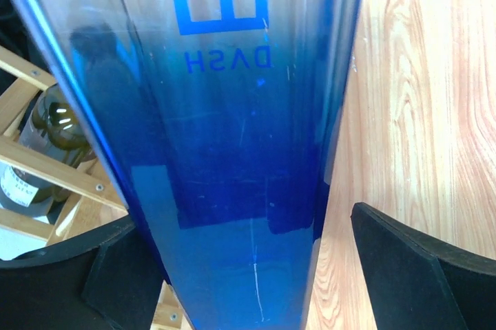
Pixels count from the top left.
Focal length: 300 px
The bottle at (x=52, y=134) lies ahead of the gripper tips, along the gripper axis, by 12.6cm.
The bottle at (x=52, y=134) lies to the gripper's left.
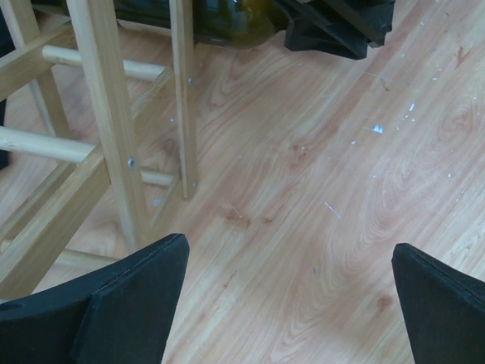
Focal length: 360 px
The dark green bottle at (x=236, y=24) lies ahead of the gripper tips, along the gripper axis, by 20.0cm.
The dark green bottle at (x=236, y=24) lies to the gripper's left.
